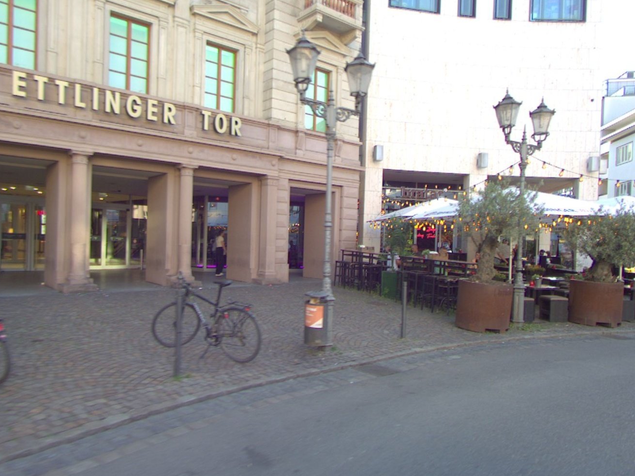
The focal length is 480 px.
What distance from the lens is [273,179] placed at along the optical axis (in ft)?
48.9

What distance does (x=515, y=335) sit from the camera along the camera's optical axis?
8.97 metres

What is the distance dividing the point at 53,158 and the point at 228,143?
465 centimetres

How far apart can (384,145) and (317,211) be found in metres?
3.62

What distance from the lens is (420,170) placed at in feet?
65.6

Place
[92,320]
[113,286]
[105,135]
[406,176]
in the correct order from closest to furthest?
[92,320]
[105,135]
[113,286]
[406,176]

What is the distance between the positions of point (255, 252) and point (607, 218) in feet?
30.0

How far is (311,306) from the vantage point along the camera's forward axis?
6753 mm

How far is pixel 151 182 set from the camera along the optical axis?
45.8 ft

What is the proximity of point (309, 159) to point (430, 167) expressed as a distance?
577 cm

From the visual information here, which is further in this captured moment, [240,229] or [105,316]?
[240,229]

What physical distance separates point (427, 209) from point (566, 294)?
4105 millimetres

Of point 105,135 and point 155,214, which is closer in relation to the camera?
point 105,135

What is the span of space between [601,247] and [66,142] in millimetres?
11775

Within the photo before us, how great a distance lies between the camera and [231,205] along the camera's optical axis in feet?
52.5

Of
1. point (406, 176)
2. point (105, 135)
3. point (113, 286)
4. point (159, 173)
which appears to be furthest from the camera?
point (406, 176)

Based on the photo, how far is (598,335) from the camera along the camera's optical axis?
9.59 m

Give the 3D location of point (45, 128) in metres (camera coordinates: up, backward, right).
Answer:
(2.43, -10.47, -6.24)

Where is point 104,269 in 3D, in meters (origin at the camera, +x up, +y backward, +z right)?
(-1.18, -18.01, -8.33)

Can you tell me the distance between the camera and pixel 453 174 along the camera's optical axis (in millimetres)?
20981

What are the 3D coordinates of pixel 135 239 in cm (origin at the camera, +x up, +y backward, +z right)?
(-8, -1948, -766)

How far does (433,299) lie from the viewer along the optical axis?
1191 centimetres

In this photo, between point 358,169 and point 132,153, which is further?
point 358,169
